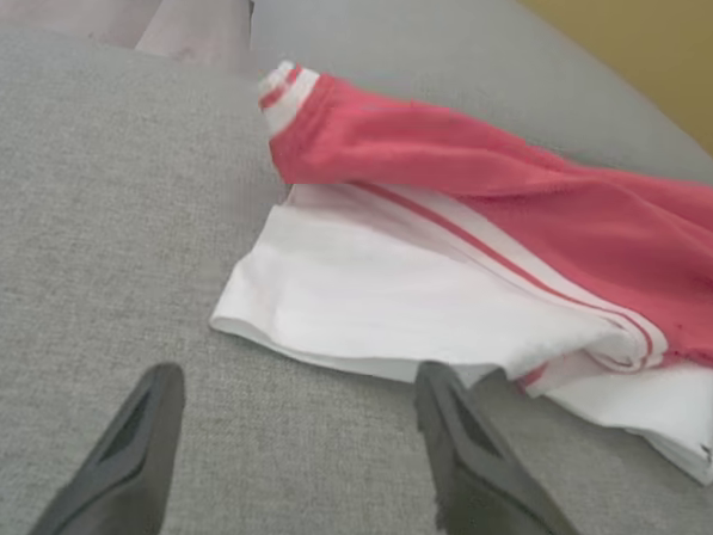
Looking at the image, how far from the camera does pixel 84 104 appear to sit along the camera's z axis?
0.865 ft

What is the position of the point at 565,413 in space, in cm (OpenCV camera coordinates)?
(7.0, 4.9, 19.8)

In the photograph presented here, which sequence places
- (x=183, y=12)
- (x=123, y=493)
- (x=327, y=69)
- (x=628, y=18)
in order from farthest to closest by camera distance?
(x=183, y=12), (x=628, y=18), (x=327, y=69), (x=123, y=493)

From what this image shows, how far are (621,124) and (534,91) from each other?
0.11 m

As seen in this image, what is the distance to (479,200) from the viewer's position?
0.766 ft

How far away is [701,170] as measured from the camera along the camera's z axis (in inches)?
29.06

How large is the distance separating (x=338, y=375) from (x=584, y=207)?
0.12 m

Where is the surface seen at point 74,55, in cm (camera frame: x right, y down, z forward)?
(-15.1, -11.4, 31.2)

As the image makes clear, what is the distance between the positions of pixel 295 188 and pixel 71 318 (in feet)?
0.34

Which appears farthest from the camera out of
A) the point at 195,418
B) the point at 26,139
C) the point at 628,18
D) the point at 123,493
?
the point at 628,18

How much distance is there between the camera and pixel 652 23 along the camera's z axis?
1059mm

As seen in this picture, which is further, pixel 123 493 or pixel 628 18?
pixel 628 18

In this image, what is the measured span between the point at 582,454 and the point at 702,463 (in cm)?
4.0

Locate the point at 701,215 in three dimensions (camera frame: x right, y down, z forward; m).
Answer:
(0.146, -0.021, 0.263)

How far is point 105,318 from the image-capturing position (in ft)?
0.54

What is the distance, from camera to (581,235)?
234 mm

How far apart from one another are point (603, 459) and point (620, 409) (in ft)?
0.06

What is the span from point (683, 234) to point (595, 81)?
69.3 centimetres

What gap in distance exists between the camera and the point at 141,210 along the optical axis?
0.21 meters

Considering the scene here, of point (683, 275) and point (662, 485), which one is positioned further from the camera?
point (683, 275)

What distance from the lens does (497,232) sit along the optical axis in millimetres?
234

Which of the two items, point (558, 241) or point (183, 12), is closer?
point (558, 241)

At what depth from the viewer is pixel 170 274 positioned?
187mm
